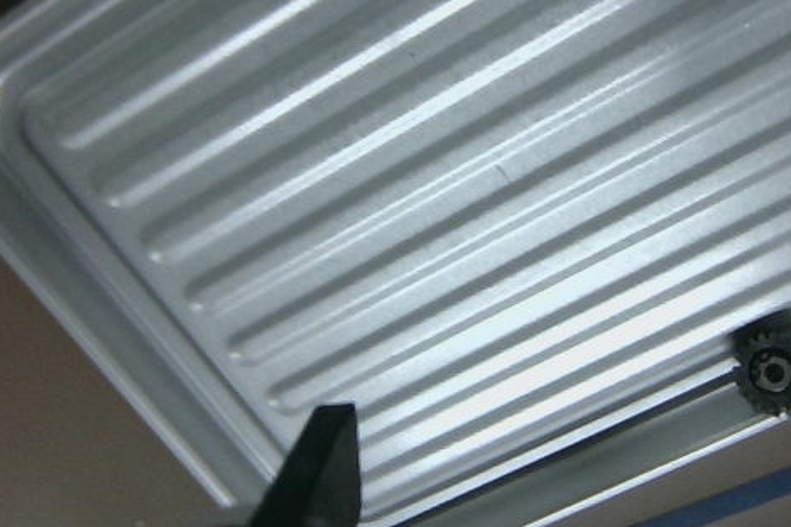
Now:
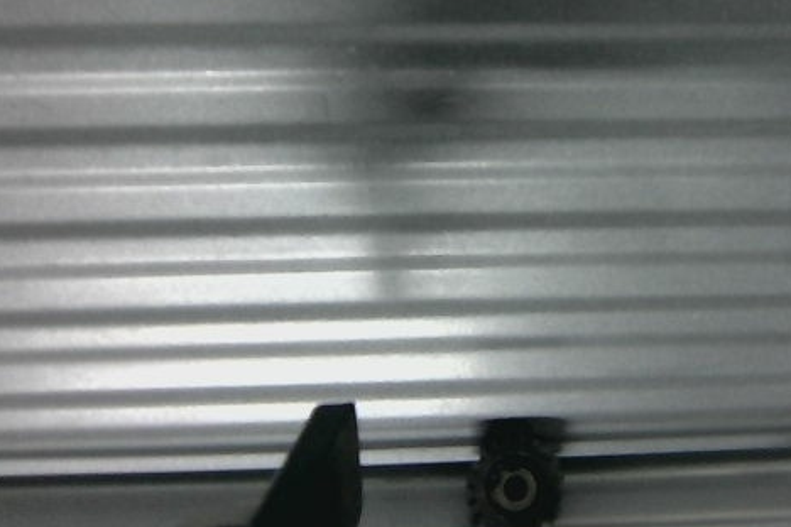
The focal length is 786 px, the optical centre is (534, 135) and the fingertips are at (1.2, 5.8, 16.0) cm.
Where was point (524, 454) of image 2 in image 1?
[767, 346]
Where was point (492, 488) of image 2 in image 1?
[757, 380]
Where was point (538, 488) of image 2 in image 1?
out of view
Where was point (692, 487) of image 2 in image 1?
out of view
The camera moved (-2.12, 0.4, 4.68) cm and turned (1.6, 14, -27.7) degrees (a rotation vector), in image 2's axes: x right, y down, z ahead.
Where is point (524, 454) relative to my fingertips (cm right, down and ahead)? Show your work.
In image 1: (767, 346)
Lens distortion: small
With the camera's turn undone = (767, 346) rotated by (-1.6, -14, 27.7) degrees = (451, 401)
Disparity in x = 451 - 524 = -73 px
Pixels from centre = 451 - 534 = -83 px
Depth = (focal length × move right - pixels from centre × move ahead) / disparity = (786 × (-2.12) - (-83) × 4.68) / (-73) = (-1666.32 - (-388.44)) / (-73) = -1277.88 / (-73) = 17.5 cm
Right of the camera = (x - centre x) × depth / focal length = (524 - 534) × 17.5 / 786 = -0.2 cm
Down from the camera = (y - centre y) × depth / focal length = (454 - 135) × 17.5 / 786 = 7.1 cm
From the fingertips = (right, down, depth) - fingertips = (-0.2, 7.1, 17.5) - (1.2, 5.8, 16.0) = (-1.4, 1.3, 1.5) cm
Is that point where the fingertips would close? maybe
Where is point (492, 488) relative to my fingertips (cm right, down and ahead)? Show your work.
In image 1: (757, 380)
Lens distortion: small
With the camera's turn undone = (757, 380) rotated by (-1.6, -14, 27.7) degrees = (426, 428)
Disparity in x = 426 - 492 = -66 px
Pixels from centre = 426 - 534 = -108 px
Depth = (focal length × move right - pixels from centre × move ahead) / disparity = (786 × (-2.12) - (-108) × 4.68) / (-66) = (-1666.32 - (-505.44)) / (-66) = -1160.88 / (-66) = 17.6 cm
Right of the camera = (x - centre x) × depth / focal length = (492 - 534) × 17.6 / 786 = -0.9 cm
Down from the camera = (y - centre y) × depth / focal length = (488 - 135) × 17.6 / 786 = 7.9 cm
From the fingertips = (right, down, depth) - fingertips = (-0.9, 7.9, 17.6) - (1.2, 5.8, 16.0) = (-2.1, 2.1, 1.6) cm
Is that point where the fingertips would close? no
